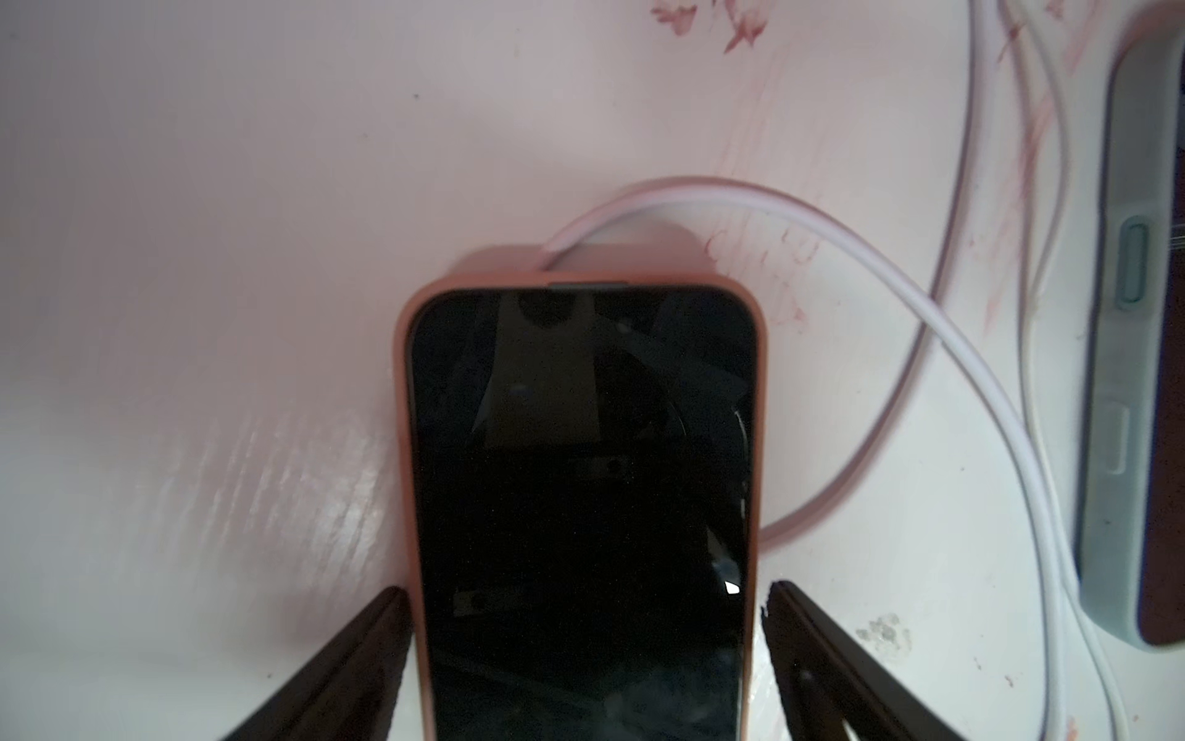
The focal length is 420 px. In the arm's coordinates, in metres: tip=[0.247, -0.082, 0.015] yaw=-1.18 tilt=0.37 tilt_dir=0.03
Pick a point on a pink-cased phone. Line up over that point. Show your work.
Pink-cased phone: at (580, 512)
Where the gripper would land: (588, 603)
Offset right in the picture ≈ -0.002 m
Offset up in the picture ≈ 0.021 m
Picture right, in the arm's axes = (cos(yaw), sin(yaw)) = (cos(-1.18), sin(-1.18)) = (0.381, -0.925)
Picture up, in the arm's axes = (-sin(yaw), cos(yaw)) = (0.925, 0.381)
Move = offset right · picture right + offset up · picture up = -0.002 · (0.381, -0.925) + 0.021 · (0.925, 0.381) = (0.019, 0.010) m
Goal = tip + move = (0.247, -0.082) + (0.019, 0.010) = (0.266, -0.072) m
Length of the move = √(0.019² + 0.010²) = 0.021 m
Lined up before the move (within 0.02 m)? 0.021 ≥ 0.02, so no
